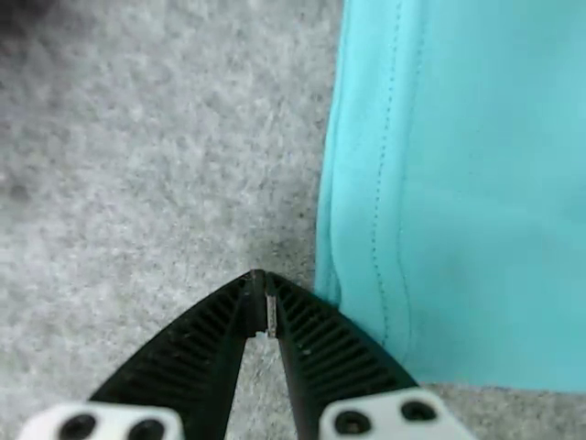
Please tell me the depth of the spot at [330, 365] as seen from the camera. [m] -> about 0.090 m
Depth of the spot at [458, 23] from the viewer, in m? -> about 0.109 m
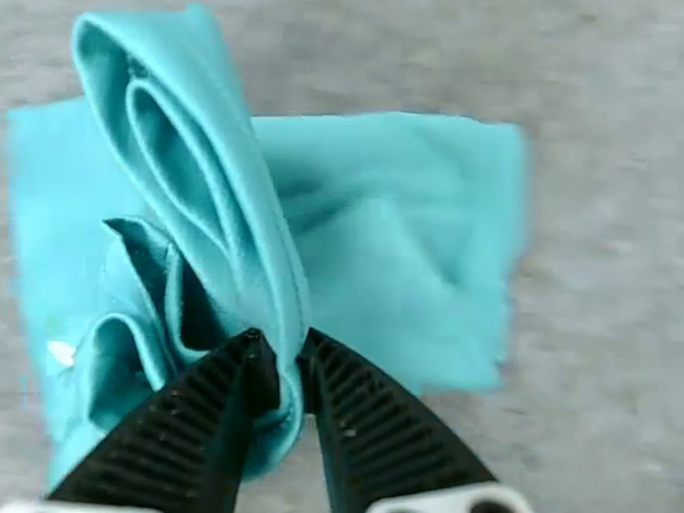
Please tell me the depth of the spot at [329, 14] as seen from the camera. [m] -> about 0.239 m
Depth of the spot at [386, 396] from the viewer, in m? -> about 0.104 m
